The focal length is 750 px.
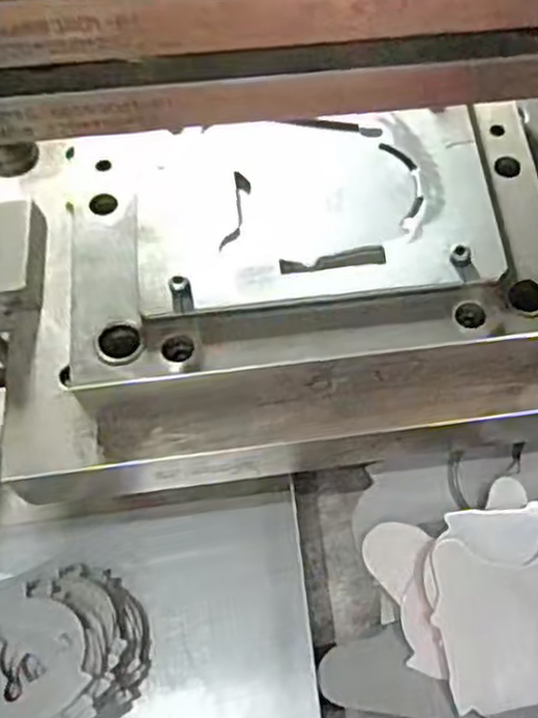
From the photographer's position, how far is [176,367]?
0.482 meters

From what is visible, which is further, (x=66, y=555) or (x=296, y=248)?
(x=66, y=555)

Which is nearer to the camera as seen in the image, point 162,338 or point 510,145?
point 162,338

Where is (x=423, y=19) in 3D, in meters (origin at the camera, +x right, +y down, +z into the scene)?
(0.056, -0.117, 0.275)

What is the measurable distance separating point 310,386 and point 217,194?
0.147 meters

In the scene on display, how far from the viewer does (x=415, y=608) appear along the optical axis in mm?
517

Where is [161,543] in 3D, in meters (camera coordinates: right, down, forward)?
(-0.087, 0.157, 0.641)

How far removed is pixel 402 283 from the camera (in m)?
0.490

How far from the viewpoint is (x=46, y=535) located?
0.656m

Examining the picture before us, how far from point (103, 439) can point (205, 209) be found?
6.58 inches

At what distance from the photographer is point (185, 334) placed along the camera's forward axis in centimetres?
49.2

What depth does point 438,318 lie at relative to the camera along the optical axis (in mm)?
479

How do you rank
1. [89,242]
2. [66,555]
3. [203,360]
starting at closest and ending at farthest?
1. [203,360]
2. [89,242]
3. [66,555]

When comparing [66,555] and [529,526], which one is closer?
[529,526]

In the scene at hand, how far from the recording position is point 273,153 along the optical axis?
0.560 metres

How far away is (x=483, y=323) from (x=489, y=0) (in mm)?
236

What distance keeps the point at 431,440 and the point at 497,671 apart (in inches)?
7.08

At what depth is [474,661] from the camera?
49.9 cm

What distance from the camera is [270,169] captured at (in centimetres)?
55.1

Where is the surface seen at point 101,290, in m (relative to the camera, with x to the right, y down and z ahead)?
(-0.101, -0.039, 0.513)

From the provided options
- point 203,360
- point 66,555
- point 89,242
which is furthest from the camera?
point 66,555

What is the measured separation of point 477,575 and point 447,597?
0.027 metres

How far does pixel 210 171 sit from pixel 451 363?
214mm
